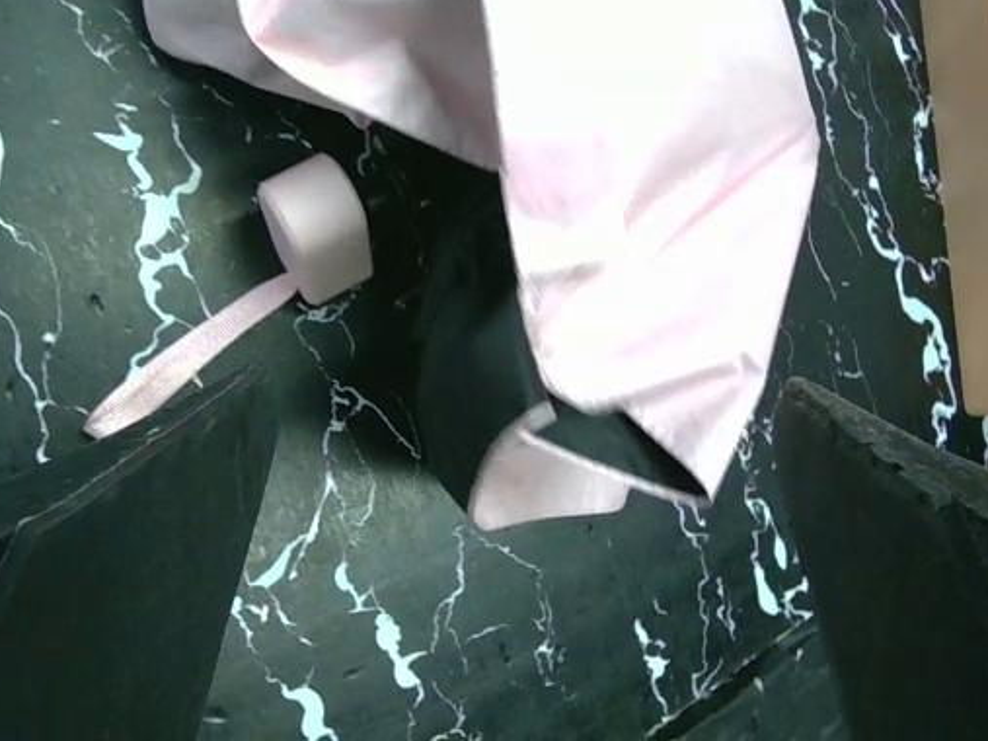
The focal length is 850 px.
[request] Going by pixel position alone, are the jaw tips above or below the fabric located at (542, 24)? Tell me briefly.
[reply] The jaw tips appear below the fabric located at (542, 24) in the 2D image.
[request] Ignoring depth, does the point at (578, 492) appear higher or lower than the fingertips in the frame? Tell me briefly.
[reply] In the frame, the point at (578, 492) appears lower than the fingertips.
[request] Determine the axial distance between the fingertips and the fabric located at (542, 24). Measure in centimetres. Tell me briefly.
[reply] 8.9 centimeters ahead.
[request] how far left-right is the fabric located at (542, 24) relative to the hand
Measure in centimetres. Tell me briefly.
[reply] 0.5 centimeters to the right.
